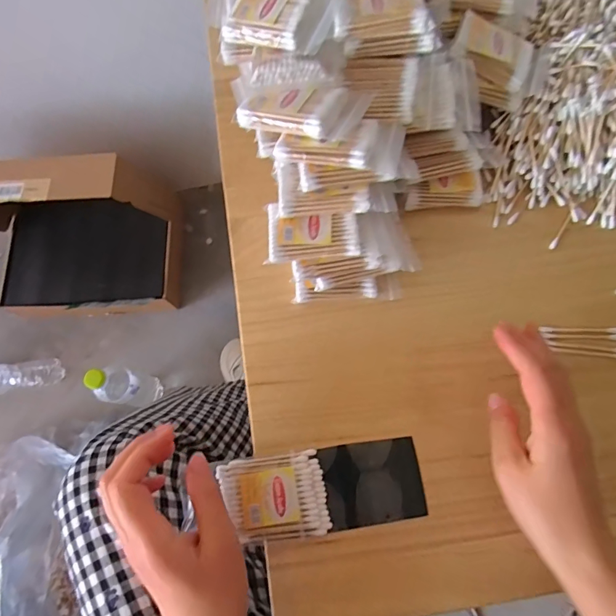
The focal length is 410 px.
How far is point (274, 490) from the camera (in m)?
0.32
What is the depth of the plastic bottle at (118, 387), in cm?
76.9
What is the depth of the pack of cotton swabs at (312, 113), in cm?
31.7
